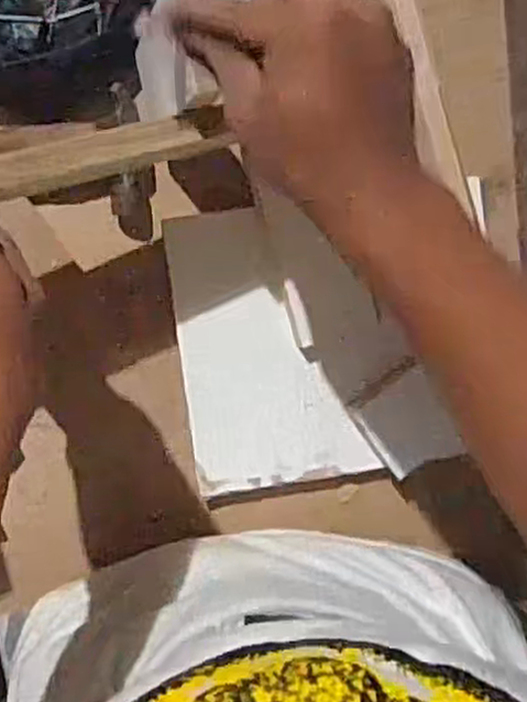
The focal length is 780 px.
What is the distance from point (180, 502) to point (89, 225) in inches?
8.64

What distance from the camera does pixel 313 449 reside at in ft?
1.986

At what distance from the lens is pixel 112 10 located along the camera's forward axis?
0.518m

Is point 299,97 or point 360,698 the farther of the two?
point 360,698

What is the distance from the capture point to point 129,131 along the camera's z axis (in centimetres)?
41.6

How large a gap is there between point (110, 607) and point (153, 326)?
191 mm

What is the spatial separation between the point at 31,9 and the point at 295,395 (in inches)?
13.20

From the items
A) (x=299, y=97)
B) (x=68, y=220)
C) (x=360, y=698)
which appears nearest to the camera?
(x=299, y=97)

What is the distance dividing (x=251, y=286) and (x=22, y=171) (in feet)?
0.723

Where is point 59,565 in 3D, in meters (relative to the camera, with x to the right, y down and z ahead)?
(-0.152, 0.156, 0.599)

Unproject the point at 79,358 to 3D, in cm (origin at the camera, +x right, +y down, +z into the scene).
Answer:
(-13.7, 0.5, 57.8)

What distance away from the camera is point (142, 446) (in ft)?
1.975

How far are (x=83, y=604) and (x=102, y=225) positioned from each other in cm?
26.1

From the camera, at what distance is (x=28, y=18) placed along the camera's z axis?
502 mm

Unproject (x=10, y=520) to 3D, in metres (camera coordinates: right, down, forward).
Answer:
(-0.187, 0.123, 0.586)

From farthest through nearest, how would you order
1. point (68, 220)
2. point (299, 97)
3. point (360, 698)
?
point (68, 220), point (360, 698), point (299, 97)

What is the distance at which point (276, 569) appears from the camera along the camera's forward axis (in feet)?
1.698

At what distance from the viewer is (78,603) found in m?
0.558

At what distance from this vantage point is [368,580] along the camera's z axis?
0.519 meters

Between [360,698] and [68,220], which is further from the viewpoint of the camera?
[68,220]

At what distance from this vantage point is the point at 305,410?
0.601 metres

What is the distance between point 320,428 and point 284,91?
0.319 metres
